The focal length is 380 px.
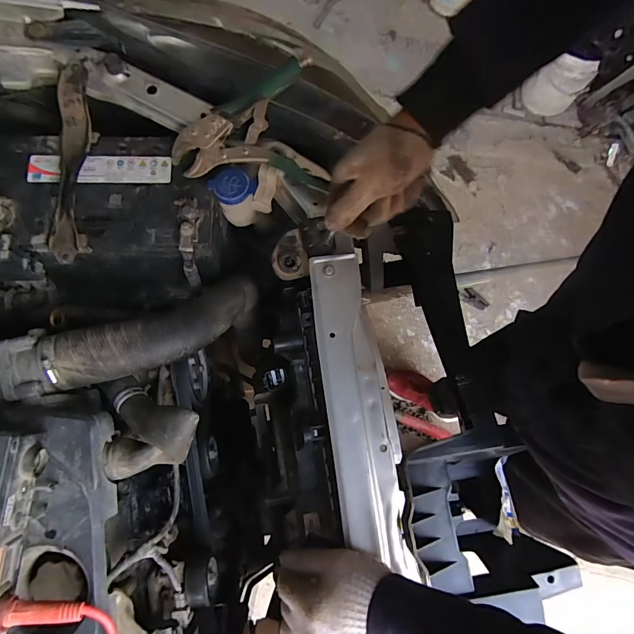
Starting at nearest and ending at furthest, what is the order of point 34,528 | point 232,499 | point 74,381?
point 34,528
point 74,381
point 232,499

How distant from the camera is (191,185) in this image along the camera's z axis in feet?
1.723

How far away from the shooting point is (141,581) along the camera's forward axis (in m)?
0.455

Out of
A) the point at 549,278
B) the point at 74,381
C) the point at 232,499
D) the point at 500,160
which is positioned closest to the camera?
the point at 74,381

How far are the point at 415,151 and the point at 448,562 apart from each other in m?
0.484

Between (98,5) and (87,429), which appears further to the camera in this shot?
(98,5)

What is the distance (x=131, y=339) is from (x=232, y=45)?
42.2cm

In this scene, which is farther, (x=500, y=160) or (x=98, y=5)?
(x=500, y=160)

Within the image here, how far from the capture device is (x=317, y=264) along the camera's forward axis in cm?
49.1

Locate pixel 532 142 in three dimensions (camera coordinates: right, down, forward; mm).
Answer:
(900, -723, 1744)

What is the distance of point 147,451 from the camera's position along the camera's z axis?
0.438 m

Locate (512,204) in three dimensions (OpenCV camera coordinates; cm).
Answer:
(78.7, -44.5, 165.9)

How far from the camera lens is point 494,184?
1.687 m

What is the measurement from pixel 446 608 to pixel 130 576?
36.6 centimetres

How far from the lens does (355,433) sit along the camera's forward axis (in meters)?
0.452

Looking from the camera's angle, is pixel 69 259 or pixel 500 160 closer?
pixel 69 259

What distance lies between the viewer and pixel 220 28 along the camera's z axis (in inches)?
22.06

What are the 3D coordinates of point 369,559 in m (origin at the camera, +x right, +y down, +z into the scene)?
(0.055, 0.262, 0.398)

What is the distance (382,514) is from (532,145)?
5.896 ft

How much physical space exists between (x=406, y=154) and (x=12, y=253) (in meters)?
0.476

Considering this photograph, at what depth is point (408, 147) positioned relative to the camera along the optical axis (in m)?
0.403

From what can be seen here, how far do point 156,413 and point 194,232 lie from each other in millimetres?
235

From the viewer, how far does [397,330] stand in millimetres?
1470
